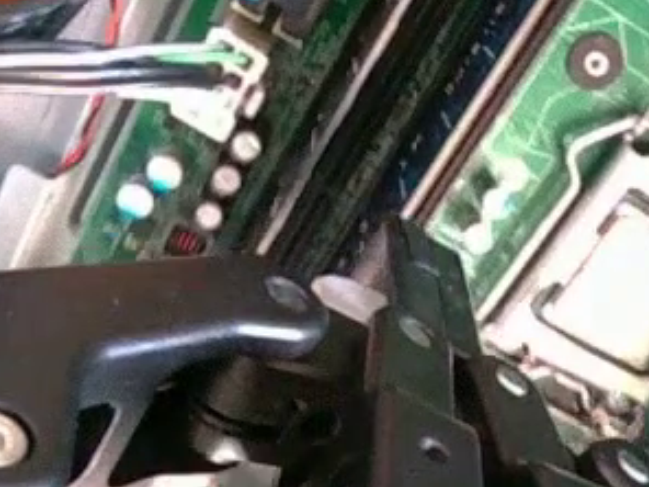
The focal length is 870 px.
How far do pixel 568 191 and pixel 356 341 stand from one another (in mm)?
92

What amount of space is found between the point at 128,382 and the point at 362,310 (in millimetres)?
46

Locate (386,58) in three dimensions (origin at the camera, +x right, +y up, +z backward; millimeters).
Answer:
(13, 37, -181)

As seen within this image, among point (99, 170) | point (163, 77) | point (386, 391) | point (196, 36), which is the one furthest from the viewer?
point (99, 170)

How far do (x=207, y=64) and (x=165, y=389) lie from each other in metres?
0.07

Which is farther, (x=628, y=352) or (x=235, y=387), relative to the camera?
(x=628, y=352)

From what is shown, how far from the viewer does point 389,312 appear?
0.12 meters

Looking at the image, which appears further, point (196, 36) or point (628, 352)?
point (628, 352)

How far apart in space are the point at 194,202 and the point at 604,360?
0.11 metres

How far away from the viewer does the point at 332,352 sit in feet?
0.39

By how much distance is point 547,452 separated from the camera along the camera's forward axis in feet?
0.37

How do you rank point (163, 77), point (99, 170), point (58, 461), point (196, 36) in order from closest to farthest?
point (58, 461) < point (163, 77) < point (196, 36) < point (99, 170)

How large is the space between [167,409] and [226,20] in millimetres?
86

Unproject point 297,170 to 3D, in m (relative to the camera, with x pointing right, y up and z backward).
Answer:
(-0.006, 0.015, -0.182)

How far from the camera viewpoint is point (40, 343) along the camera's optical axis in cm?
8.6

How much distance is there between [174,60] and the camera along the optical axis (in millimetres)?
157

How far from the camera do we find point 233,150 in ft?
0.62

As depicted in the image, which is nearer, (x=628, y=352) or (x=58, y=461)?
(x=58, y=461)

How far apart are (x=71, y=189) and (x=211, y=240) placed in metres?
0.04

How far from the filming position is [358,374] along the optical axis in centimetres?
11.4

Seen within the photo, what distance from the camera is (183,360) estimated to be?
102mm

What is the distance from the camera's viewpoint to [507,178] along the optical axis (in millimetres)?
199

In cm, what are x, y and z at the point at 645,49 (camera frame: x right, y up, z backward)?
(6.9, 4.1, -18.9)
